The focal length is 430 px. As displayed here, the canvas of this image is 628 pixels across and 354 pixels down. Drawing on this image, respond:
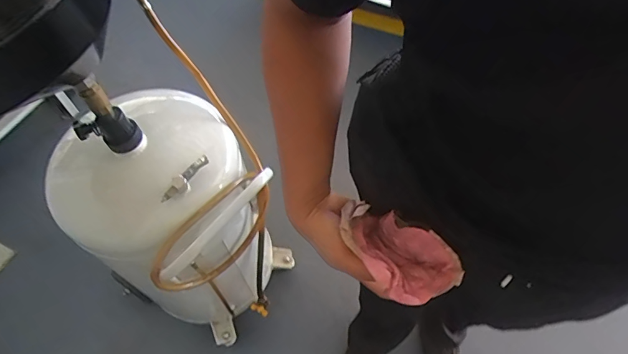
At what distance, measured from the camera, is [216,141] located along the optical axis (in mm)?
959

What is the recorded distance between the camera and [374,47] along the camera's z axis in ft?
1.636

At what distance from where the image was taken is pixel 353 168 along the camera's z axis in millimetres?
585

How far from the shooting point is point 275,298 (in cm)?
135.4

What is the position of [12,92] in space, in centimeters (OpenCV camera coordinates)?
(-42.7, -12.0, 61.4)

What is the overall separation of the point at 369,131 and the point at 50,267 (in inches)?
68.09

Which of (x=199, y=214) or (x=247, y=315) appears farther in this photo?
(x=247, y=315)

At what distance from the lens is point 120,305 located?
4.424ft

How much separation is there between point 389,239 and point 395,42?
0.222m

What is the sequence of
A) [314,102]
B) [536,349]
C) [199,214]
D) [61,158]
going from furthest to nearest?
[536,349] > [61,158] > [199,214] > [314,102]

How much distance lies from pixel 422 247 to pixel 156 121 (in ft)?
2.340

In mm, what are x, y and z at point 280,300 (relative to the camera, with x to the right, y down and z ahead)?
(-106, 385, 1356)

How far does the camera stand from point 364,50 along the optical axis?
509mm

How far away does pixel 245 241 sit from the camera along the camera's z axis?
3.240 feet

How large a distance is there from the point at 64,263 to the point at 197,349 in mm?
854

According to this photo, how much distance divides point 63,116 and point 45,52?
1.519 m

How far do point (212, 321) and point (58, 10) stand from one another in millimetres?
985

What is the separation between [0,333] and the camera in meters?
1.651

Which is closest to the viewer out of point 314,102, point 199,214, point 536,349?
point 314,102

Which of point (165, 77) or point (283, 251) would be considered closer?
point (165, 77)

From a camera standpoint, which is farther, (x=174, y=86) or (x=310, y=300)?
(x=310, y=300)

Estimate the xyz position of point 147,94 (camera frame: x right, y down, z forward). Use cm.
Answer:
(-38.4, -19.1, 100.1)

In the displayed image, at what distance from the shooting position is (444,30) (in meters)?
0.428
